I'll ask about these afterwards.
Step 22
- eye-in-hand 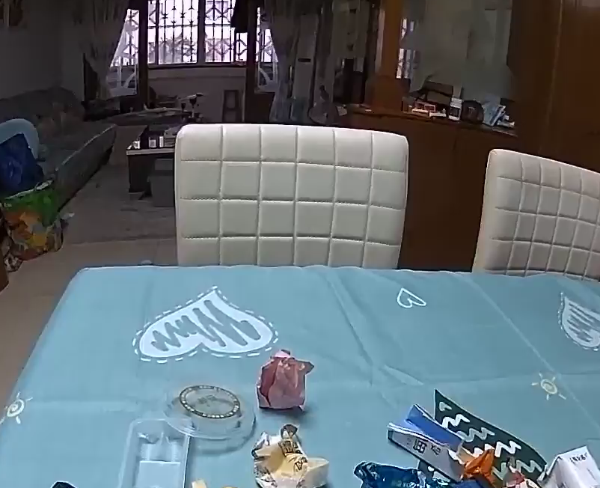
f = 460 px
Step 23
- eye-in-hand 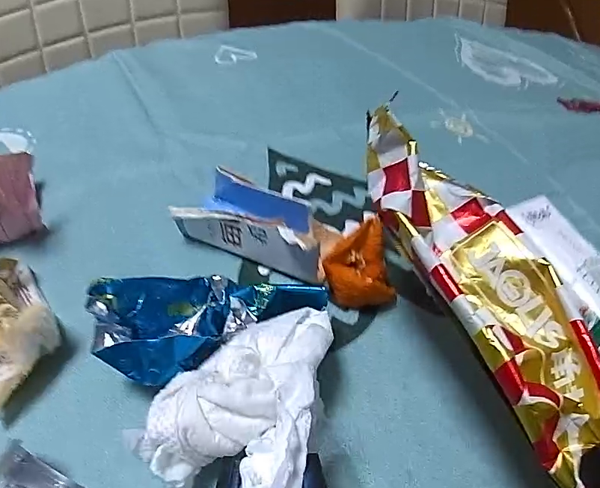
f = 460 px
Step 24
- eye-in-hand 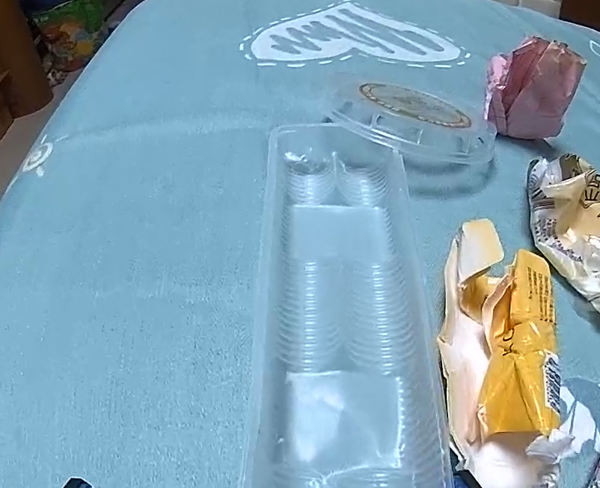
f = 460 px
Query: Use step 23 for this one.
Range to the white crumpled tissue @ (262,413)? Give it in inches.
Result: 5.3
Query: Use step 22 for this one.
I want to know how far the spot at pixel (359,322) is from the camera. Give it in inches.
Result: 22.8
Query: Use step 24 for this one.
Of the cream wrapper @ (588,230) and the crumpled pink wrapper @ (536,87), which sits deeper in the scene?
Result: crumpled pink wrapper
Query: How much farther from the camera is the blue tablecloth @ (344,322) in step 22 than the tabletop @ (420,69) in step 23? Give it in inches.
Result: 4.9
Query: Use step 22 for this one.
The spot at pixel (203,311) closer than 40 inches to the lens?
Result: Yes
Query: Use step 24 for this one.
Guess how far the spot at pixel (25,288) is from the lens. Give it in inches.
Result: 6.6
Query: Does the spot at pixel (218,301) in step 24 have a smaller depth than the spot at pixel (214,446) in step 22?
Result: Yes
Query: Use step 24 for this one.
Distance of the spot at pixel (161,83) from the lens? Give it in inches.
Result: 11.1
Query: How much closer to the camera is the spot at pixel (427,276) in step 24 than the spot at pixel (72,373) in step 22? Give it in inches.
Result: 10.6
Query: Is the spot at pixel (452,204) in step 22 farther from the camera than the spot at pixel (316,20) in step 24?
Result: Yes
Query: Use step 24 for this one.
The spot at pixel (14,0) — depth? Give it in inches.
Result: 61.7
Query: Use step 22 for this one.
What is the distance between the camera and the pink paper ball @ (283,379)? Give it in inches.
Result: 15.4
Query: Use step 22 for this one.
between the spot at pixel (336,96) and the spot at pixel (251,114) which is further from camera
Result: spot at pixel (251,114)
